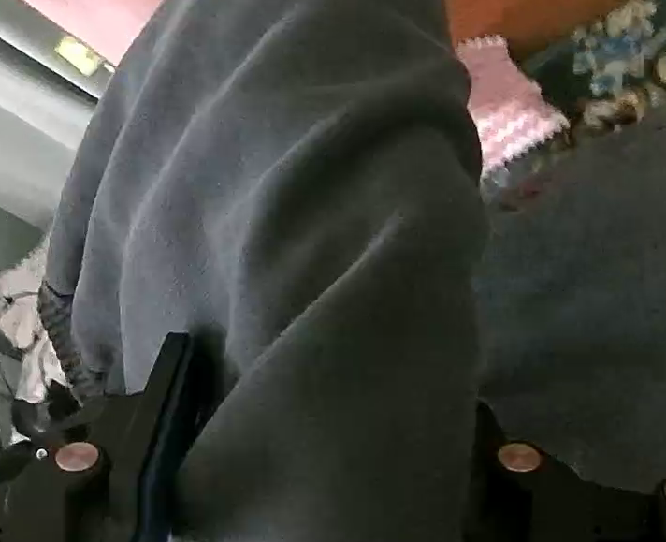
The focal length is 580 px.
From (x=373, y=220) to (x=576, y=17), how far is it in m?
0.539

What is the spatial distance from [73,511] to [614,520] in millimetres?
81

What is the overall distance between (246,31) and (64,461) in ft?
0.318

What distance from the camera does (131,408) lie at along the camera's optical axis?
0.330 feet

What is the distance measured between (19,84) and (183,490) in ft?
2.838

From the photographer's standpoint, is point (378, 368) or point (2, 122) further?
point (2, 122)

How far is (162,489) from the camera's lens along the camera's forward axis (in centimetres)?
9.2

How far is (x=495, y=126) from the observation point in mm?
521

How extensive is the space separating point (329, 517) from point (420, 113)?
7.2 cm

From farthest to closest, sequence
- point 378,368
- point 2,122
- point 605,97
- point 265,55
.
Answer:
point 2,122 > point 605,97 > point 265,55 > point 378,368

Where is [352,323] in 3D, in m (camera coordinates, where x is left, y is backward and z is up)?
(-0.003, -0.090, -0.008)

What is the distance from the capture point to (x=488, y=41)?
0.549 metres

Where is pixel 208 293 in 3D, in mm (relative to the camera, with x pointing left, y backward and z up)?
(27, -121, -5)

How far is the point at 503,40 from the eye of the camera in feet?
1.790

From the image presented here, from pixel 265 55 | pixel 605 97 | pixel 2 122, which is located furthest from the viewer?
pixel 2 122

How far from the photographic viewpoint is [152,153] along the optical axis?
0.454 feet

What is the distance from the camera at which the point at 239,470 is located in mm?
92

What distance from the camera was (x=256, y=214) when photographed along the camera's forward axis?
10.5 centimetres

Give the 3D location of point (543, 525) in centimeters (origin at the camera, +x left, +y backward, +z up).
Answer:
(-3.1, -7.4, -3.7)

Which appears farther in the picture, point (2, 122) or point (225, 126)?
point (2, 122)

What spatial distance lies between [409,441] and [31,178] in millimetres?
1072

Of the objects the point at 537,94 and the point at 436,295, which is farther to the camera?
the point at 537,94

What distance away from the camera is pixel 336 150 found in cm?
10.1
